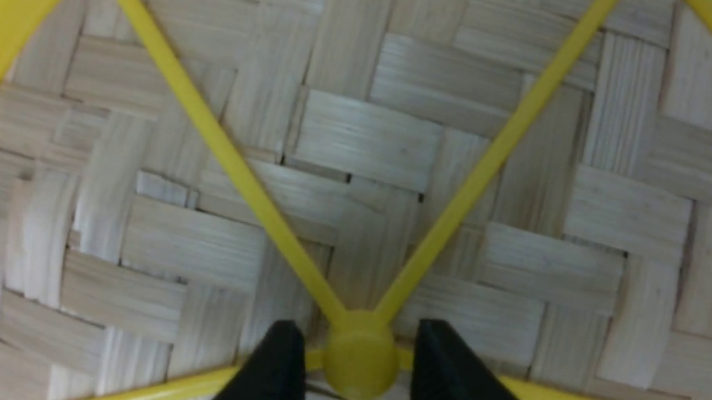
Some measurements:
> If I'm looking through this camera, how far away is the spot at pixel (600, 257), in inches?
5.0 in
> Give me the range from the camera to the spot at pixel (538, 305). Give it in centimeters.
12.6 cm
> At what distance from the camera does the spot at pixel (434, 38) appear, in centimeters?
12.7 cm
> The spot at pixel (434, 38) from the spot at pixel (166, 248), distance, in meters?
0.069 m
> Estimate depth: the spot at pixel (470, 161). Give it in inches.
5.0 in
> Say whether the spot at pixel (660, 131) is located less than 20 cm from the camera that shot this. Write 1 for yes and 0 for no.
1
